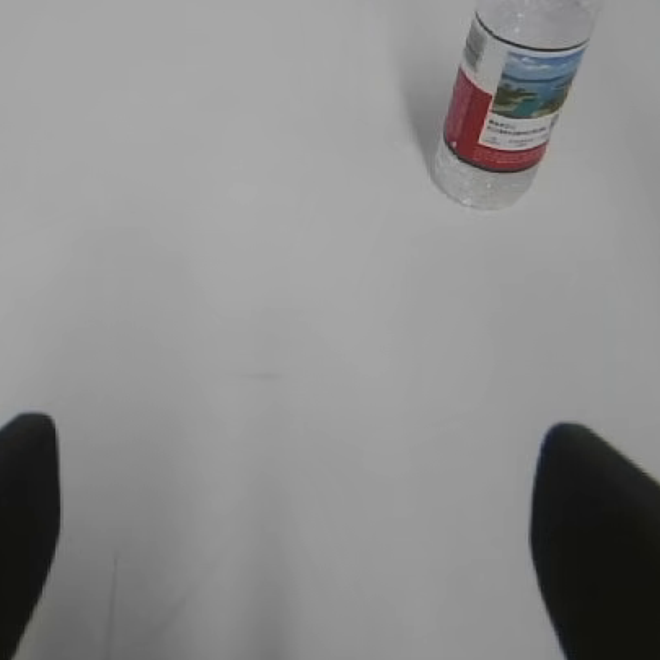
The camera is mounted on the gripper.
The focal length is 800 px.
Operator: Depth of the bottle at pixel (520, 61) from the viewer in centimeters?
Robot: 41.5 cm
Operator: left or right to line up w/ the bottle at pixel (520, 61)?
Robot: Right
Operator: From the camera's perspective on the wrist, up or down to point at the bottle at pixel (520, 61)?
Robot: Up
